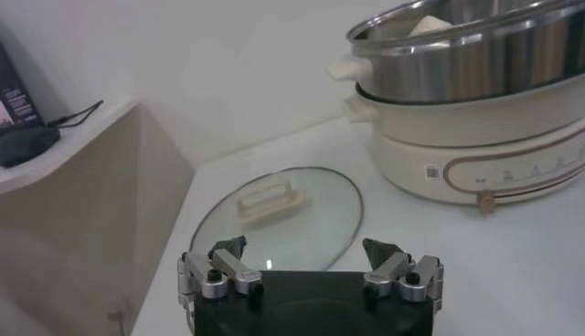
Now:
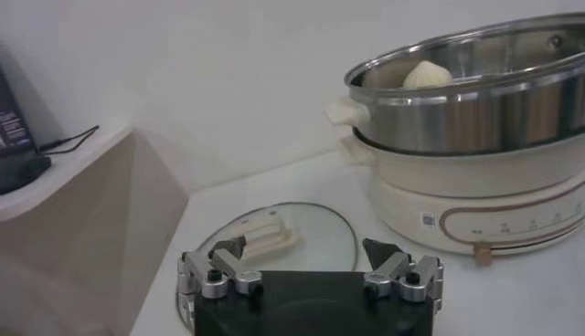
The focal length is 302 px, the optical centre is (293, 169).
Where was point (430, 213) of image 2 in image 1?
[434, 165]
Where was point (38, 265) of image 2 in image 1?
[56, 240]
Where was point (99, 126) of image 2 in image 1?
[103, 101]
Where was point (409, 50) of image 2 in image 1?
[411, 7]
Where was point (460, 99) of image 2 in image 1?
[463, 42]
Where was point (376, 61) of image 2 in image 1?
[378, 19]
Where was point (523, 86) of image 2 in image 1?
[528, 23]
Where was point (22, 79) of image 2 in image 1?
[23, 55]
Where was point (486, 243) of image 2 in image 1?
[490, 191]
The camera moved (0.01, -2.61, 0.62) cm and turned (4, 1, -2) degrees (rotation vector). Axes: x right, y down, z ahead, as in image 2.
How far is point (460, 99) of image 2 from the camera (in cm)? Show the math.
Match in image 1: (463, 42)
Lens distortion: small
Corrected for the turn = (463, 42) rotated by (-4, -1, 2) degrees = (456, 73)
Disparity in y = 73 - 99 = -26 px
Pixels from centre = 73 - 169 = -96 px
Depth = (focal length · move down - pixels from centre · move ahead) / disparity = (302 · (-2.61) - (-96) · 0.62) / (-26) = (-788.22 - (-59.52)) / (-26) = -728.7 / (-26) = 28.0 cm
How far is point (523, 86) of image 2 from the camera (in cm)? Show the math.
Match in image 1: (528, 23)
Lens distortion: small
Corrected for the turn = (528, 23) rotated by (-4, -1, 2) degrees = (517, 58)
Disparity in y = 58 - 86 = -28 px
Pixels from centre = 58 - 169 = -111 px
Depth = (focal length · move down - pixels from centre · move ahead) / disparity = (302 · (-2.61) - (-111) · 0.62) / (-28) = (-788.22 - (-68.82)) / (-28) = -719.4 / (-28) = 25.7 cm
